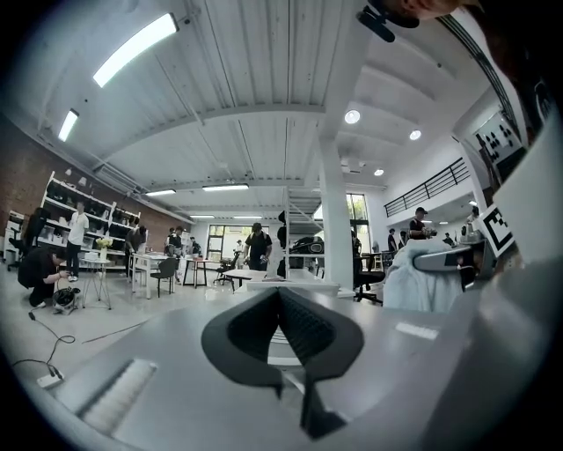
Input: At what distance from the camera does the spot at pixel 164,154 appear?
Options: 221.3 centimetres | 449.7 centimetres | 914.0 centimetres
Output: 221.3 centimetres
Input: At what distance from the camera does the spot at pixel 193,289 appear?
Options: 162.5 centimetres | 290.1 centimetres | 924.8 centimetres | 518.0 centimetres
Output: 290.1 centimetres
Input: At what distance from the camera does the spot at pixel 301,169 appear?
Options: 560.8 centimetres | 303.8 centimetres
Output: 303.8 centimetres
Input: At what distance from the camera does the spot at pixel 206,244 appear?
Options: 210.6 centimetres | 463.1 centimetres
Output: 463.1 centimetres
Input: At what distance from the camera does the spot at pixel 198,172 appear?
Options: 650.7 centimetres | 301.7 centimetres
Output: 301.7 centimetres
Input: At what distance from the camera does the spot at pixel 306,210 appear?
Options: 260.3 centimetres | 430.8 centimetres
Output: 260.3 centimetres
